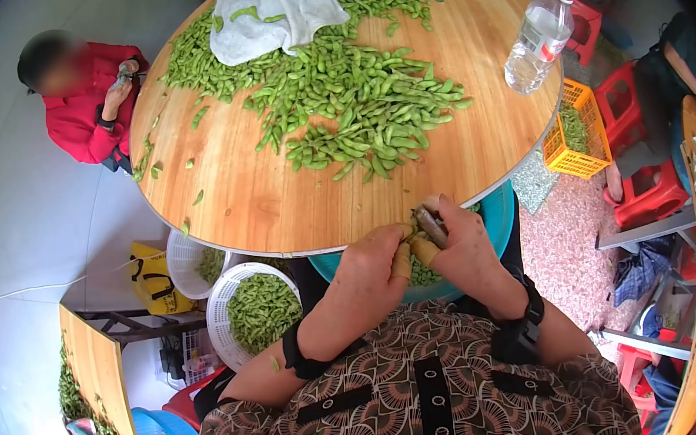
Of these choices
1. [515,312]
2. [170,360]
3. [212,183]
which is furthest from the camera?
[170,360]

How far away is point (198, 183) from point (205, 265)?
880 mm

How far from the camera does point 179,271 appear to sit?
103.4 centimetres

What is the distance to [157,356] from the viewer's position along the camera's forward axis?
0.96m

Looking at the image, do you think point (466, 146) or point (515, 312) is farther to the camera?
point (466, 146)

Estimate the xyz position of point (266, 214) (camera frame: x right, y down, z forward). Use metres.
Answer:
(-0.119, -0.006, 0.382)

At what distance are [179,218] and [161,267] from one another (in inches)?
31.64

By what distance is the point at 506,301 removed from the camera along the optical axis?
22.5cm

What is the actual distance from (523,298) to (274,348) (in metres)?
0.27

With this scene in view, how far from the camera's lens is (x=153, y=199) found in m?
0.46

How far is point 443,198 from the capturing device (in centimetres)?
26.7

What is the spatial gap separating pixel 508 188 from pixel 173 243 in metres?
1.28

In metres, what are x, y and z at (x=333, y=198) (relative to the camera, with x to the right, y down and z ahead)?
(-0.020, -0.026, 0.368)

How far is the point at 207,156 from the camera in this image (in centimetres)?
44.0

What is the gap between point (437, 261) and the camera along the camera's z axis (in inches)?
9.78

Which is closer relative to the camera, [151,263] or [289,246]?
[289,246]

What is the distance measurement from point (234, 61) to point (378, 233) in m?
0.46

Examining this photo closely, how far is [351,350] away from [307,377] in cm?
5.9

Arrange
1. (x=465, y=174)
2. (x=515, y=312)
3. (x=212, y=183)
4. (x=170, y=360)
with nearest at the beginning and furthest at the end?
(x=515, y=312)
(x=465, y=174)
(x=212, y=183)
(x=170, y=360)

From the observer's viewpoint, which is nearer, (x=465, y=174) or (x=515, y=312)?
(x=515, y=312)

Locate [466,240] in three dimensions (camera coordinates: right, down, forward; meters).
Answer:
(0.115, 0.021, 0.241)

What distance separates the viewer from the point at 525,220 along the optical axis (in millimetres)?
963

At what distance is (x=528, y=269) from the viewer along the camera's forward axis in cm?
92.6
